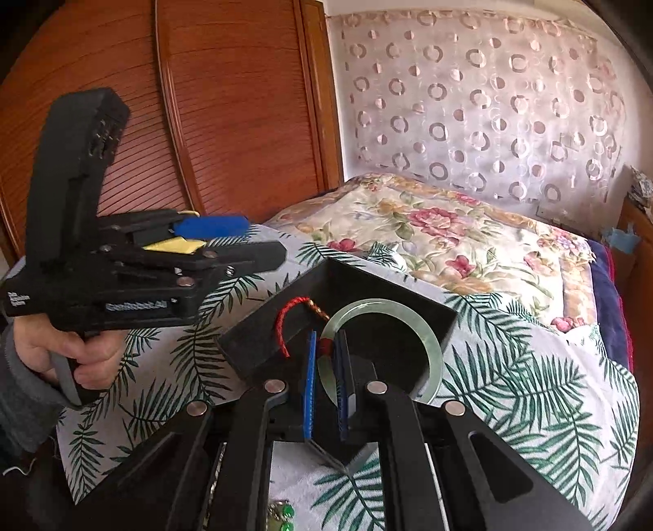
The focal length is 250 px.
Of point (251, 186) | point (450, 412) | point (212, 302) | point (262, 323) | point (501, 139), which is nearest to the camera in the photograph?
point (450, 412)

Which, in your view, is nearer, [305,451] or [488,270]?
[305,451]

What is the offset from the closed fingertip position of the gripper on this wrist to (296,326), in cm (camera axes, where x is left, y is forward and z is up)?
(2.7, 9.0, -0.9)

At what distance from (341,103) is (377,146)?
51.7 centimetres

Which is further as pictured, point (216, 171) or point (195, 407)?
point (216, 171)

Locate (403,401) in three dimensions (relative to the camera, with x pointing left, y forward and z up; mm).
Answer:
(-25, 72, -41)

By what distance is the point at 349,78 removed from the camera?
5.381 ft

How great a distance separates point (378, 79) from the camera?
151.6 cm

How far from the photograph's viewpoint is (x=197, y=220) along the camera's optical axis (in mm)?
165

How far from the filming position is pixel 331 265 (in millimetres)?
225

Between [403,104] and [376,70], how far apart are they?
36.9cm

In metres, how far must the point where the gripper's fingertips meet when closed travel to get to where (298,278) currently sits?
0.091

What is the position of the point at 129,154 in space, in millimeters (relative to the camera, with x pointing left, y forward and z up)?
(646, 565, 400)

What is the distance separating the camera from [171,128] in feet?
2.025

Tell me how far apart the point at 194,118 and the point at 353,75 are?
1.619 metres

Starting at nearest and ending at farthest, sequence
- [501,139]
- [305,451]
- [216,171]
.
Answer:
[305,451] < [216,171] < [501,139]

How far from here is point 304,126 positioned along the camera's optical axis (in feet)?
3.565

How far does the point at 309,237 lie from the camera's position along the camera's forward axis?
857 millimetres

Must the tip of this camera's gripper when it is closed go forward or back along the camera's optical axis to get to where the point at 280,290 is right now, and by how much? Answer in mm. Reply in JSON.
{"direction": "forward", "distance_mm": 71}

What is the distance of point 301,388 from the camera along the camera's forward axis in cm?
8.2

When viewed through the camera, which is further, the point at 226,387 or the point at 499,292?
the point at 499,292

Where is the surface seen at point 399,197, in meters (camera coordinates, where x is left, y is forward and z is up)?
(-0.359, 1.140, 0.377)

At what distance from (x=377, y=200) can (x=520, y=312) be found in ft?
2.633

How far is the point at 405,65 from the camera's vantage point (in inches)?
52.04

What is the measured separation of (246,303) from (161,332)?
11.8cm

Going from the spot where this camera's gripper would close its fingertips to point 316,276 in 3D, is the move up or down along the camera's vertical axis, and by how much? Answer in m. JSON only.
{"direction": "up", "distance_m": 0.036}

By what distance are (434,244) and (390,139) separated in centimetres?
143.5
